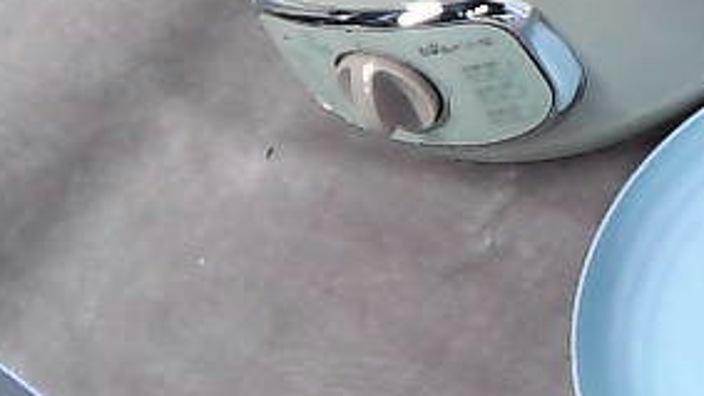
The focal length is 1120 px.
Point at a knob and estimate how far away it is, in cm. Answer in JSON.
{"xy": [396, 100], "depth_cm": 38.6}
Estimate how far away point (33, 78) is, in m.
0.638
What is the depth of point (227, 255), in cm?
51.1
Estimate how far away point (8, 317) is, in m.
0.559
